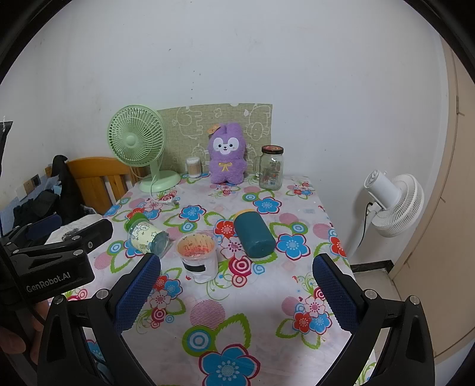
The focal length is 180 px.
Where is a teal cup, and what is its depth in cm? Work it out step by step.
Pixel: (254, 234)
Opposite edges: (240, 241), (268, 228)
Span in pixels = sqrt((268 - 240)**2 + (241 - 228)**2) = 31 px
Real span ~ 6.3 cm
Depth = focal length * real span / span in pixels = 180 * 6.3 / 31 = 36.6 cm
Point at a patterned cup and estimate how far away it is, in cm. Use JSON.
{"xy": [147, 239], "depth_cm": 33.4}
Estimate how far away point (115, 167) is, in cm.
72.7
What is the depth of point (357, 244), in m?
0.693
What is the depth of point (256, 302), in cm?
27.7
